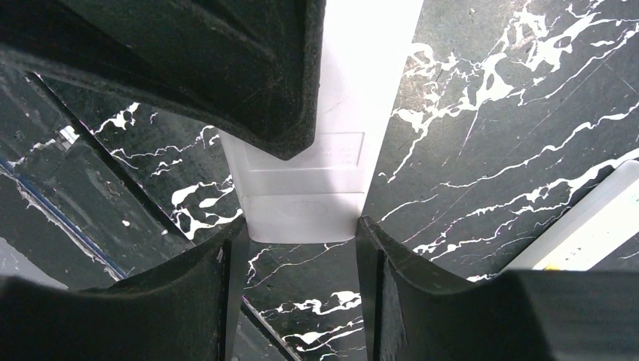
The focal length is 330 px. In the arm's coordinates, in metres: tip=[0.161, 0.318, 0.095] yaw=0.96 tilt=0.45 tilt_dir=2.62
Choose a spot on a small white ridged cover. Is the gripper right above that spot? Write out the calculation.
Small white ridged cover: pixel (302, 193)
Going straight down, the gripper lands at: (302, 222)
Gap right in the image ≈ 0.001 m
Gap up in the image ≈ 0.024 m
Image right, in the arm's axes = (cos(yaw), sin(yaw)) = (cos(0.96), sin(0.96)) = (0.574, 0.819)
Image up, in the arm's axes = (-sin(yaw), cos(yaw)) = (-0.819, 0.574)
Move = gap right · image right + gap up · image up = 0.001 · (0.574, 0.819) + 0.024 · (-0.819, 0.574) = (-0.019, 0.015) m
New position = tip + move = (0.161, 0.318) + (-0.019, 0.015) = (0.142, 0.333) m
Distance to move = √((-0.019)² + 0.015²) = 0.024 m
Lined up (within 0.02 m)? 0.024 ≥ 0.02, so no
